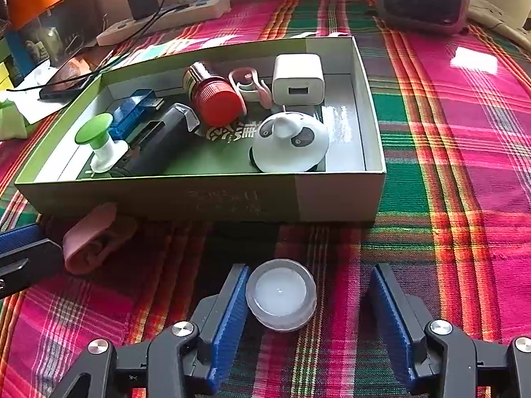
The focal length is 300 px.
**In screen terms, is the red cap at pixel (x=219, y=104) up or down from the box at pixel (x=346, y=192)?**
up

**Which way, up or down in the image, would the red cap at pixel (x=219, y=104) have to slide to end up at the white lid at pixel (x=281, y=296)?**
down

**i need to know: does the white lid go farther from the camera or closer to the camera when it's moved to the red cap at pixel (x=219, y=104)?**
farther

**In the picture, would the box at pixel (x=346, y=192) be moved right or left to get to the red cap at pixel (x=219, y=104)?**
left

